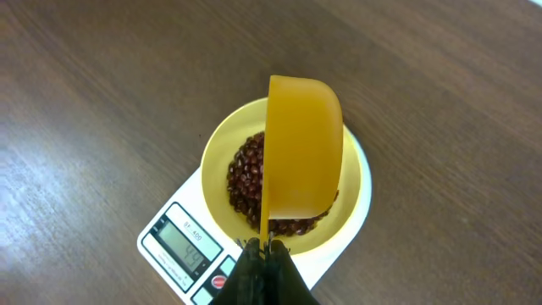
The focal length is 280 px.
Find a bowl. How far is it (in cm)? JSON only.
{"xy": [243, 124], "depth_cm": 23.1}
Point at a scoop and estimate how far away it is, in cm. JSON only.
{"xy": [303, 122], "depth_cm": 10.8}
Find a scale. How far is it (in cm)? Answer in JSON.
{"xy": [190, 252], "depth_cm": 25.8}
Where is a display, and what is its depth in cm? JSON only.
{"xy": [172, 236], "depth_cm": 26.4}
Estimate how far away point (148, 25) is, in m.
0.353
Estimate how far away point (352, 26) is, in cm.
32.4
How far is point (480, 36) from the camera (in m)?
0.306
